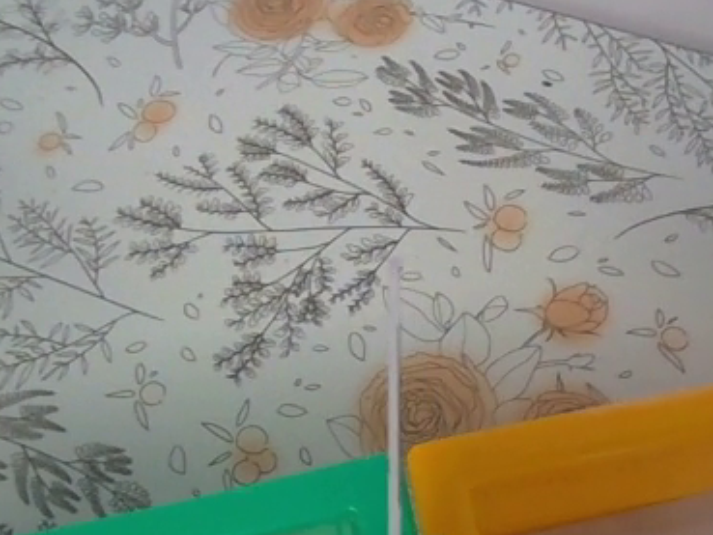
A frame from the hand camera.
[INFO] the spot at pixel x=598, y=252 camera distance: 26 cm.
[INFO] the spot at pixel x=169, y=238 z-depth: 29 cm.
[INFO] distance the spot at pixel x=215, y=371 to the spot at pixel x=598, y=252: 12 cm.
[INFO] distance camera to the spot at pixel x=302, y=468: 24 cm.
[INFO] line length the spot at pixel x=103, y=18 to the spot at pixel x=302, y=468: 21 cm.
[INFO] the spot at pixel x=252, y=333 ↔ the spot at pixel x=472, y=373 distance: 7 cm.
